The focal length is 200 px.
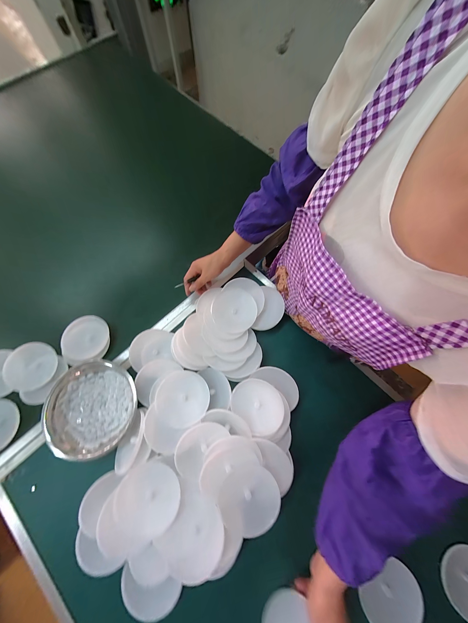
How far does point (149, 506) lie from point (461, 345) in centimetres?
53.0

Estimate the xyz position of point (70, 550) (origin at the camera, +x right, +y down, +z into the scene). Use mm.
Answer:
(-336, 492, 407)

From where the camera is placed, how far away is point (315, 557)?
0.347m

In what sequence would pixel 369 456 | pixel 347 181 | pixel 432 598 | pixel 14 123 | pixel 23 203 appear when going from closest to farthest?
pixel 347 181 → pixel 369 456 → pixel 432 598 → pixel 14 123 → pixel 23 203

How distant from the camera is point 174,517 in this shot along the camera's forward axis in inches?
14.48

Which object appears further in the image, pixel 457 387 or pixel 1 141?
pixel 1 141

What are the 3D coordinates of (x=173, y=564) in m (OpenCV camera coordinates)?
(-0.106, 0.443, 0.347)

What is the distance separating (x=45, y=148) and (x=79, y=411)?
134.0cm

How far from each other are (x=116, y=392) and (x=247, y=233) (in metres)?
0.468

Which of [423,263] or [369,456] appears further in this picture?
[369,456]

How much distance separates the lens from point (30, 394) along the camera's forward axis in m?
0.467

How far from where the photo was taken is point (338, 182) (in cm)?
22.1

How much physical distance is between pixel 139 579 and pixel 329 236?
63.4 cm

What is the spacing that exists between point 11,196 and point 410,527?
75.73 inches

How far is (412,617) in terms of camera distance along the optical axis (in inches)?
14.44

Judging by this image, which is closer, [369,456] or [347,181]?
[347,181]

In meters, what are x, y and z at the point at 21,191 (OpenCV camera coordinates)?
(-1.186, -0.670, 1.109)

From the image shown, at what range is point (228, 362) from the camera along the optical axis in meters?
0.459

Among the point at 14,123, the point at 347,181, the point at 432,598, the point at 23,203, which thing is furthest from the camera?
the point at 23,203

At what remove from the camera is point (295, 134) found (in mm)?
306

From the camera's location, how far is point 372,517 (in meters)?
0.282

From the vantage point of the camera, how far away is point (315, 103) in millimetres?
260

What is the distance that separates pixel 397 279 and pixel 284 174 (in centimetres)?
26.9
